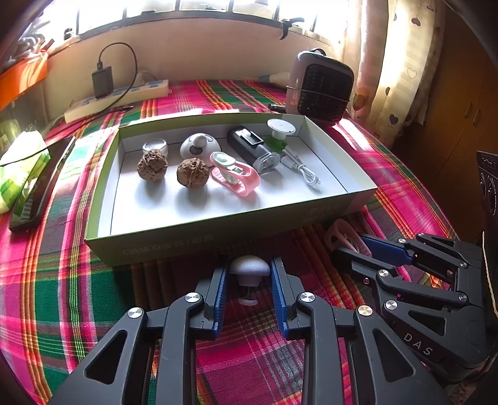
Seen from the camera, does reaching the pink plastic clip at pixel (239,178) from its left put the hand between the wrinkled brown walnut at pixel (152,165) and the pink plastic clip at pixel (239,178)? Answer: yes
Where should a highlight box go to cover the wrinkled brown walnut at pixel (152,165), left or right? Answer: left
